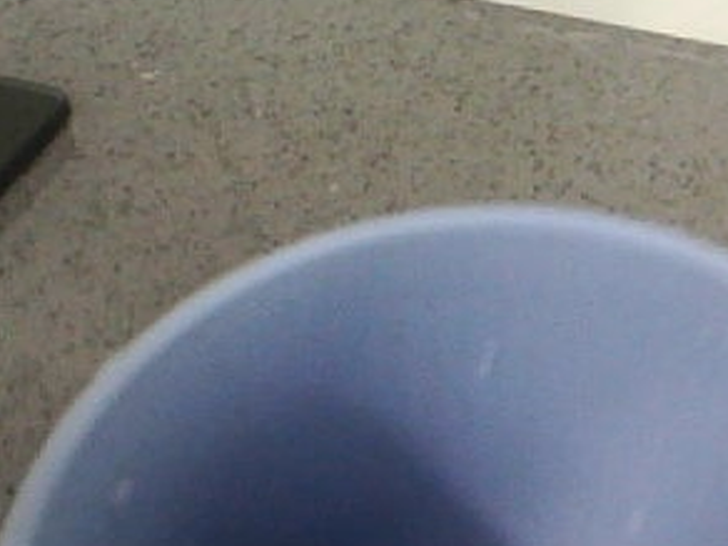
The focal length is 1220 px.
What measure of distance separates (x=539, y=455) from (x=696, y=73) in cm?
26.0

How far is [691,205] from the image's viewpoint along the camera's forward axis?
312 millimetres

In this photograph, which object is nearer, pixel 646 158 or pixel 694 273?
pixel 694 273

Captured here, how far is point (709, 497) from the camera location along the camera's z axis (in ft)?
0.382

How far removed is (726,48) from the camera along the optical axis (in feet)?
1.214

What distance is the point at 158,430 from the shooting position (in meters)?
0.107

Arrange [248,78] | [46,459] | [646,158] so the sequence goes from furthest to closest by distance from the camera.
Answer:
[248,78], [646,158], [46,459]

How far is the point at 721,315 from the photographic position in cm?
10.9

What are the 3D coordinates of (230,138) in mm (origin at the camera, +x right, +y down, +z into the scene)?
(-35, -36, 331)

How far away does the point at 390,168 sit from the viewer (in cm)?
32.2

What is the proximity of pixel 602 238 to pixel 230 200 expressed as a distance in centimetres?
20.8

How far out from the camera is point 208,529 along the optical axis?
4.41 inches

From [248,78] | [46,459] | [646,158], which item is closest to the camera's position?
[46,459]

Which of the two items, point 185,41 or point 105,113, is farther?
point 185,41

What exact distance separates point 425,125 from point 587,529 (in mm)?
220

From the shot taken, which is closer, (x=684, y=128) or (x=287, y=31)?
(x=684, y=128)

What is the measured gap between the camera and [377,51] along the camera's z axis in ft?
1.192

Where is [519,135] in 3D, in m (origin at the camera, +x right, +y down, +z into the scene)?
(0.043, -0.038, 0.334)

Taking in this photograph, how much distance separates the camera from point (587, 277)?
0.113 m

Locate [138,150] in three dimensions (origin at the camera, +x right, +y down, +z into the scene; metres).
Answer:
(-0.058, -0.032, 0.325)

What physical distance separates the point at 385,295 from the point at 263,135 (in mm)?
223
